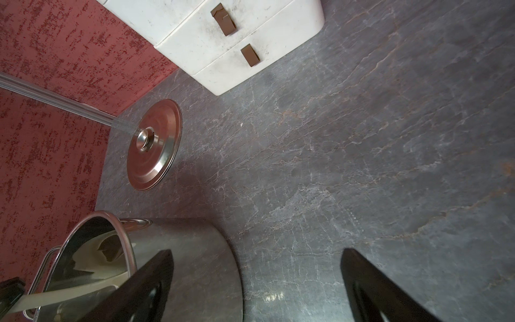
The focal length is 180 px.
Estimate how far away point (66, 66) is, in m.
0.569
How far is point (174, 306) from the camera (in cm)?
18.5
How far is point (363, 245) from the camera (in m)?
0.219
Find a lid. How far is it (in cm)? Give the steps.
Pixel: (154, 143)
Opposite edges: (135, 188), (173, 101)
Size in pixels = √((173 − 135)² + (188 − 101)²) = 95 px
Actual size ≈ 26.0 cm
Depth = focal length × actual size ÷ size in pixels = 180 × 26.0 ÷ 95 = 49.3 cm
